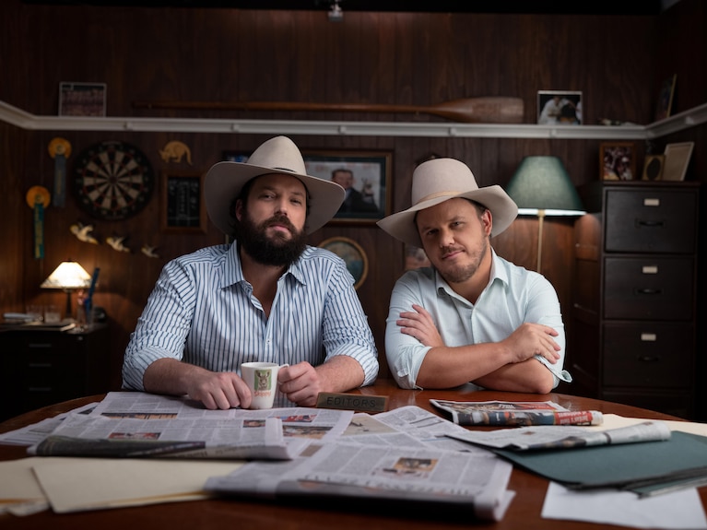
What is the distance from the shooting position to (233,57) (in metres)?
4.85

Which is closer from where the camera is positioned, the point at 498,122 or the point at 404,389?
the point at 404,389

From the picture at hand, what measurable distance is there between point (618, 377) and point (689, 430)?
2.73m

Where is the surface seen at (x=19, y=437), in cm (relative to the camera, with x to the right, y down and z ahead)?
(-62, 32, 131)

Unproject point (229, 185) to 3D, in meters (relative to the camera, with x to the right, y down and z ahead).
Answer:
(-0.44, -0.28, 2.46)

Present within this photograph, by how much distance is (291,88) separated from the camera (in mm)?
4840

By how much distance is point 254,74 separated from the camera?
485cm

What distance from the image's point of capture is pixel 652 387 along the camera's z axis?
4.01 meters

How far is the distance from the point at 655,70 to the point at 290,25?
252cm

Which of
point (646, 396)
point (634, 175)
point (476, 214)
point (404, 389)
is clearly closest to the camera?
point (404, 389)

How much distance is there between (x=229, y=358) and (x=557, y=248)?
326 centimetres

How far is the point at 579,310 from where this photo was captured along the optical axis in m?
4.61

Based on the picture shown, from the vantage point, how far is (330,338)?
7.23 ft

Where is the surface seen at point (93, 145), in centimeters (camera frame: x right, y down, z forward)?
(-180, -83, 484)

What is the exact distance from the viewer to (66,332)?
428 centimetres

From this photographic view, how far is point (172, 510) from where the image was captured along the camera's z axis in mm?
974

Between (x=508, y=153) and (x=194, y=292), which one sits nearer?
(x=194, y=292)

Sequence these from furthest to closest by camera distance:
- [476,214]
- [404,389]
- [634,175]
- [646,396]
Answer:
1. [634,175]
2. [646,396]
3. [476,214]
4. [404,389]

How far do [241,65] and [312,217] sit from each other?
8.16 ft

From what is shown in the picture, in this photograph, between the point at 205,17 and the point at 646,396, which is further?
the point at 205,17

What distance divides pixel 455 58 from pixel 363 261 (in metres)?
1.54

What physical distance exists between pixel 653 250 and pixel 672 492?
3.22 m

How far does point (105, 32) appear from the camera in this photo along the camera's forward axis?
190 inches
